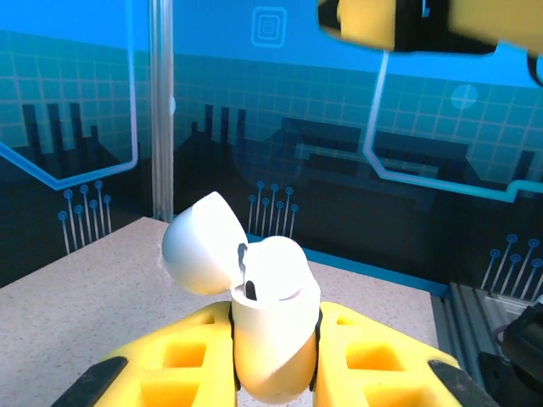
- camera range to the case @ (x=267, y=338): 7.3 cm
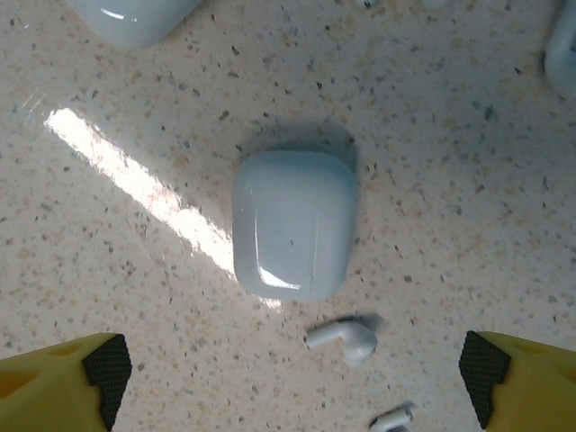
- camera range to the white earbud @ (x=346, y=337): 15.9 cm
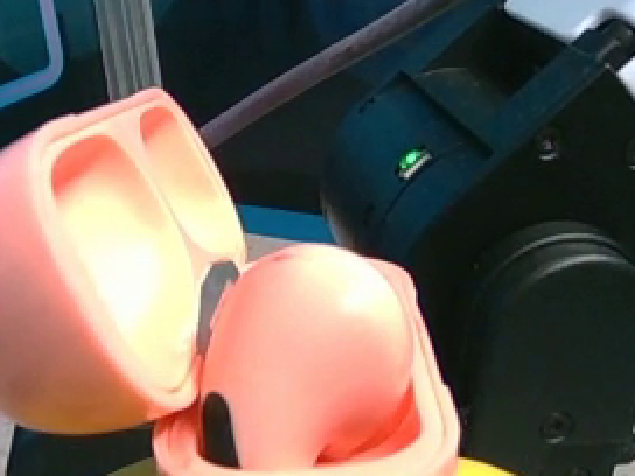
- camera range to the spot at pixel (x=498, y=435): 16.2 cm
